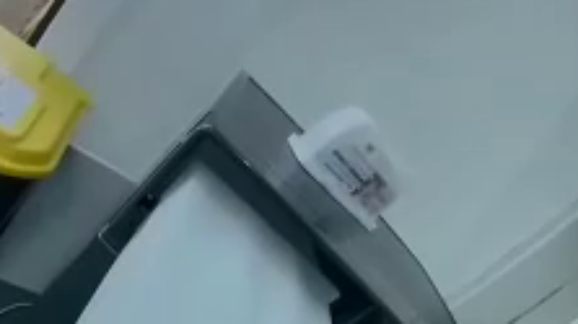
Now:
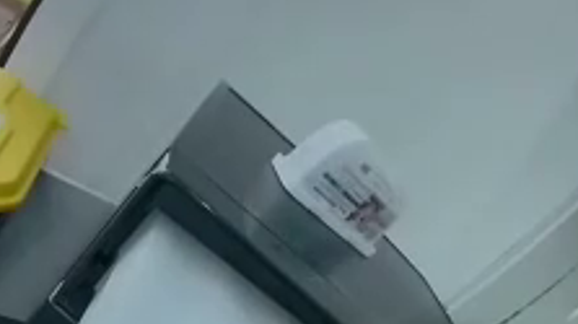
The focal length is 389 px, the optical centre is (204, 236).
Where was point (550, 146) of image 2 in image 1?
[552, 153]
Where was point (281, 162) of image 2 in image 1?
[295, 140]
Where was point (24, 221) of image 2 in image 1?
[47, 195]
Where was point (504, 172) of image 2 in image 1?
[505, 175]
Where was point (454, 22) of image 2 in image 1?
[462, 27]
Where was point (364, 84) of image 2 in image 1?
[373, 82]
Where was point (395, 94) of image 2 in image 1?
[402, 93]
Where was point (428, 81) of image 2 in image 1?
[435, 83]
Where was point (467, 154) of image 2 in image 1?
[470, 155]
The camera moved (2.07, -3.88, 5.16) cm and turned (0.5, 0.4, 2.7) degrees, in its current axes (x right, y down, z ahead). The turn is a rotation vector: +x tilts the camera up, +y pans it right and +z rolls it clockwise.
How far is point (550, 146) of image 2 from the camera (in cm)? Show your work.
Match in image 1: (552, 153)
Lens distortion: too large to triangulate
Depth: about 130.7 cm
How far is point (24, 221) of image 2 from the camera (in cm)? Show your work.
Match in image 1: (47, 195)
Lens distortion: too large to triangulate
Depth: about 77.7 cm
